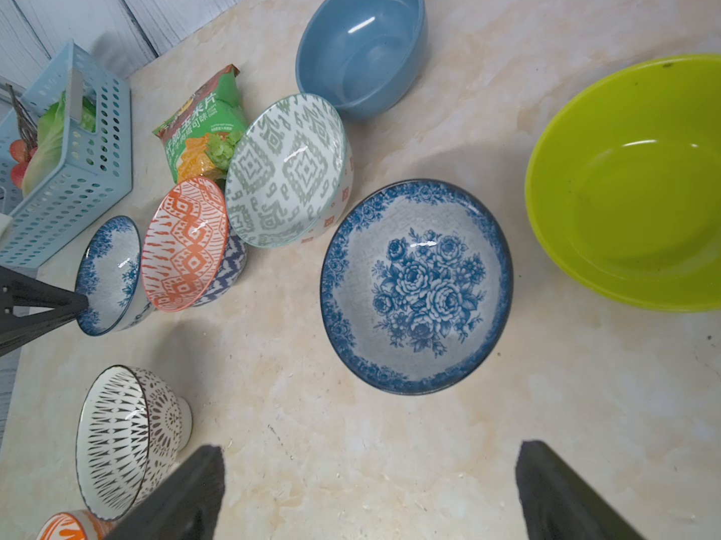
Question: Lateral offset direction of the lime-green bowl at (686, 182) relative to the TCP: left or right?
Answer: right

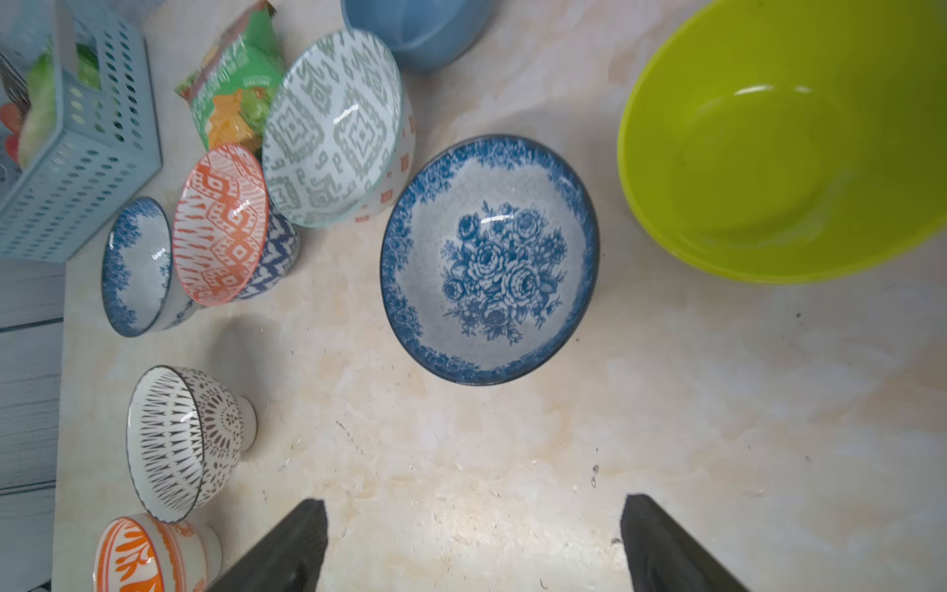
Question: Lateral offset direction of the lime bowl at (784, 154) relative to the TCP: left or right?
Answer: right

